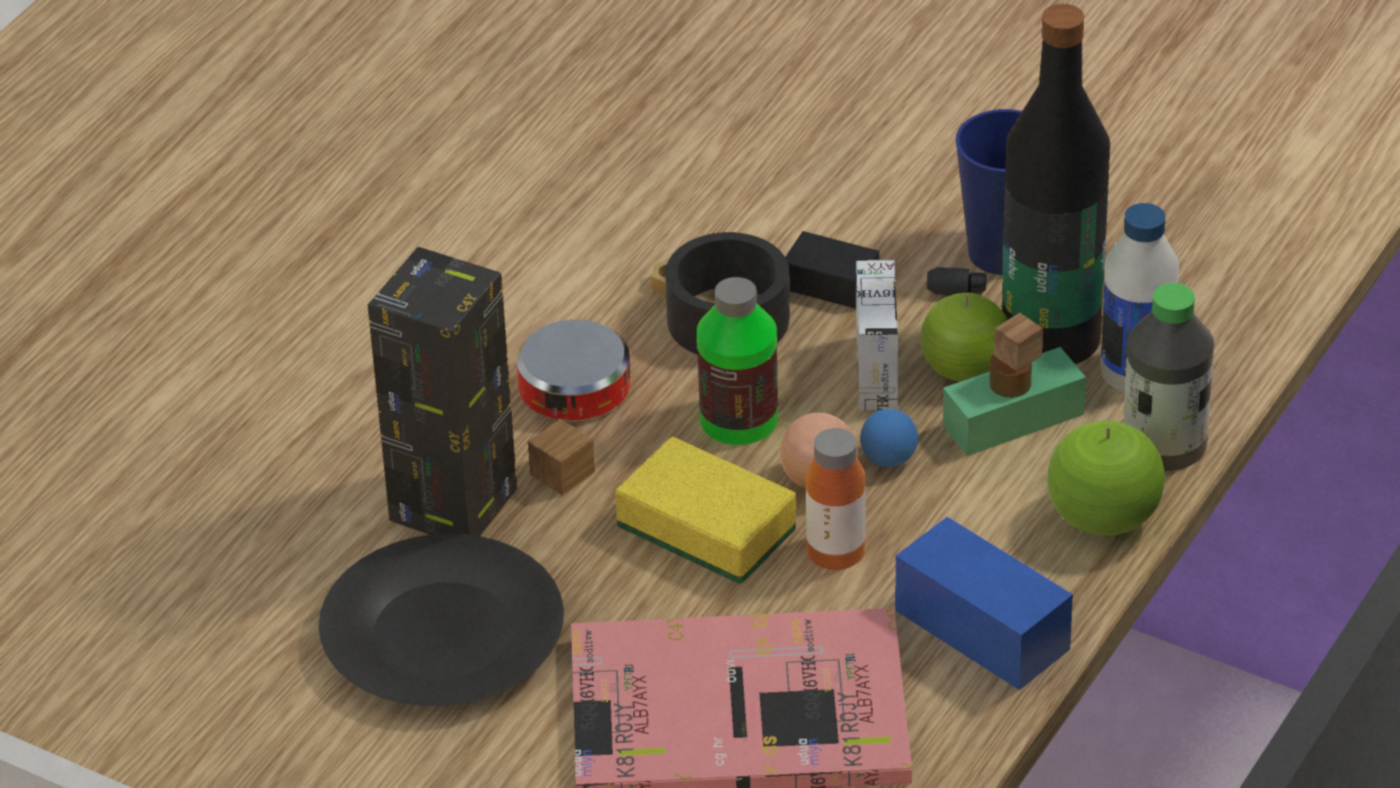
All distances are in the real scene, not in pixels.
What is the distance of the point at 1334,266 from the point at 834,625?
1.843 feet

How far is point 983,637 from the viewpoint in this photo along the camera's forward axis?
296.3cm

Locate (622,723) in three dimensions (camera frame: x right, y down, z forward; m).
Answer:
(-0.053, 0.226, 2.930)

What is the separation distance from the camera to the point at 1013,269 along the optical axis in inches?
124.95

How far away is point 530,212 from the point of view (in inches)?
132.75

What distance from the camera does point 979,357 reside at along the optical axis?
3.17 m

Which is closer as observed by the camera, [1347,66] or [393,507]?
[393,507]

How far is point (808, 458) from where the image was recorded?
3.08 metres

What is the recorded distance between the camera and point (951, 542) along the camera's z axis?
299.9cm

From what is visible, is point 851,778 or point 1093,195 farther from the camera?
point 1093,195

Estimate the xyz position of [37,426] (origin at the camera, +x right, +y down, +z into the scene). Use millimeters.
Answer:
(-496, 24, 3196)

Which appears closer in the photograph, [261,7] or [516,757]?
[516,757]

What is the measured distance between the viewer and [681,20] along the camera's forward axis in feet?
11.67

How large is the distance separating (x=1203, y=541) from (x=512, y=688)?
4.323 ft

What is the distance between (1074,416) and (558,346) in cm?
38.9

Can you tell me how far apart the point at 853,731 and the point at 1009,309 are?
16.90 inches

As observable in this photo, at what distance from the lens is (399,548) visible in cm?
306.5

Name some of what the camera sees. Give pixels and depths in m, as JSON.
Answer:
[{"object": "can", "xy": [573, 370], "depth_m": 3.175}]
